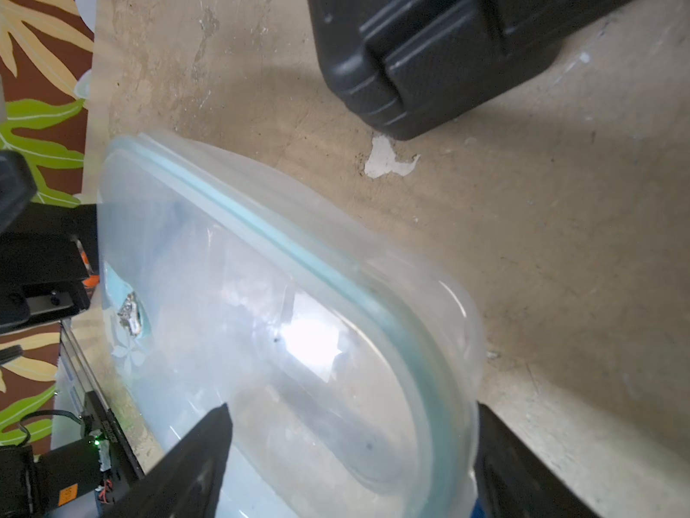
whether the spot at (392, 148) is farther from the viewer than the spot at (509, 304)
yes
How far is the spot at (316, 150) from where the picture was taken? (in centimeters)
18.4 cm
whether the spot at (609, 485) is farther from the viewer than the spot at (89, 191)
no
Is the spot at (31, 409) less than 100 cm away from where the picture was taken?
yes
distance camera the spot at (49, 107)
(in centimeters)
47.4 cm
How far are the spot at (89, 191) and the spot at (609, 485) from each other? (in centimeters)
65.4 cm
